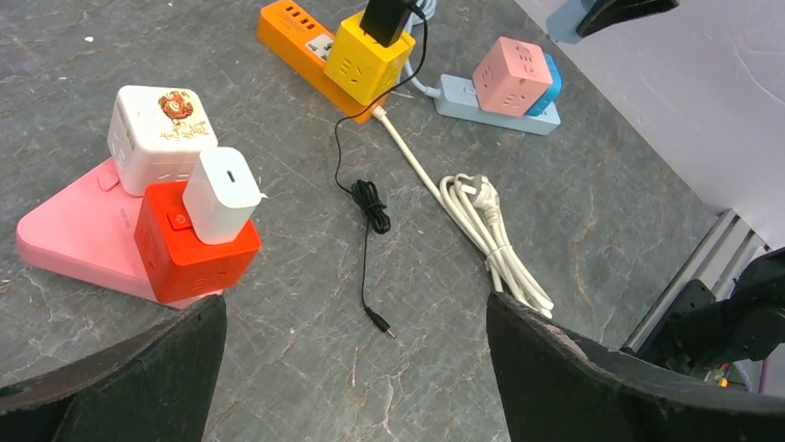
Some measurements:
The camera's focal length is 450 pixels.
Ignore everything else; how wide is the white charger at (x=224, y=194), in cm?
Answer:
4.5
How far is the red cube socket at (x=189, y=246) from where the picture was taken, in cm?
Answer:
26.9
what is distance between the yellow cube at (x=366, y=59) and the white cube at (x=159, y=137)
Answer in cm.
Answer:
21.4
